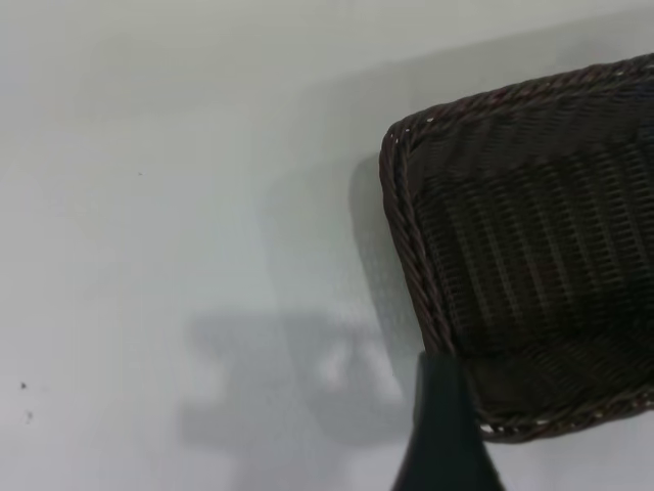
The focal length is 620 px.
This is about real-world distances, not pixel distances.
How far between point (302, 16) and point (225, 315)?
0.234m

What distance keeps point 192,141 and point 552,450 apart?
0.407m

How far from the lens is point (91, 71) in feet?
1.515

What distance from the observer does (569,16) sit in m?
0.496

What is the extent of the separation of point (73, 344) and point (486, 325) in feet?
0.946

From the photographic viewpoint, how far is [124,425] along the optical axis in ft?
1.403

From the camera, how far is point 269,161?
462 mm

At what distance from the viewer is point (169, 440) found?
1.404ft

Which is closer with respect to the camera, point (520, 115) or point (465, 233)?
point (520, 115)

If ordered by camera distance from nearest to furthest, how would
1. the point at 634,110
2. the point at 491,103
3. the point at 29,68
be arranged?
the point at 491,103, the point at 634,110, the point at 29,68

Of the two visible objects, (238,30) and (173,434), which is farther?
(238,30)

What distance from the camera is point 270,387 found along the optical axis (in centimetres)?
43.8

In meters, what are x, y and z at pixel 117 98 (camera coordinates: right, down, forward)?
(-0.158, -0.113, 0.460)

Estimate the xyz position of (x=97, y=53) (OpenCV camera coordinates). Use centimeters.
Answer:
(-17.3, -14.6, 46.4)

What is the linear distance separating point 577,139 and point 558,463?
404 mm

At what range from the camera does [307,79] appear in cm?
47.3

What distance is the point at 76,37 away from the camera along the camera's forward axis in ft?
1.523

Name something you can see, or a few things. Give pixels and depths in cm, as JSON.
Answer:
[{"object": "basket", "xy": [511, 257], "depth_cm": 45.4}, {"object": "bare table", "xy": [154, 206], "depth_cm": 45.1}]
